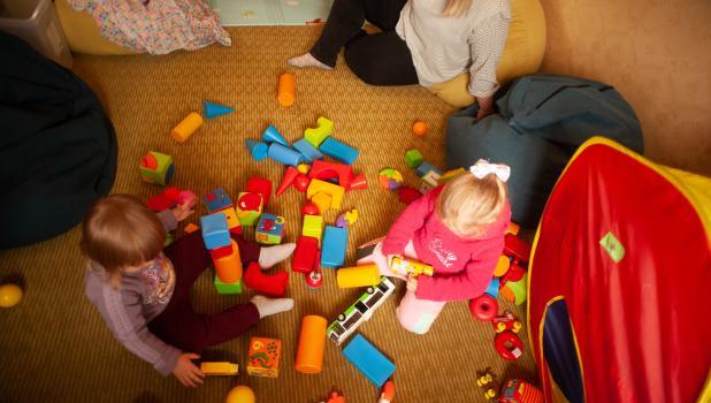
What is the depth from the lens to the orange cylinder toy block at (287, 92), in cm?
159.1
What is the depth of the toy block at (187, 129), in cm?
145.8
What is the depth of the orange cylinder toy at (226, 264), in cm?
110.5
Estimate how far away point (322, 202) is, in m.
1.339
